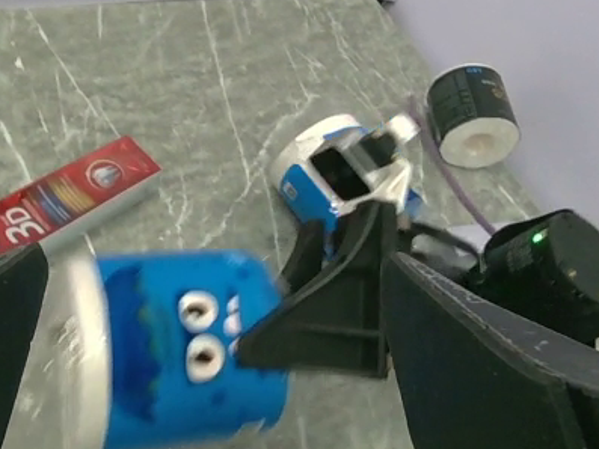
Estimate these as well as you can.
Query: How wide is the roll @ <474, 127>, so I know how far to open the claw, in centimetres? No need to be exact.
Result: 10 cm
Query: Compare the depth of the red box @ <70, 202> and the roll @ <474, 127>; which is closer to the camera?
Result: The red box
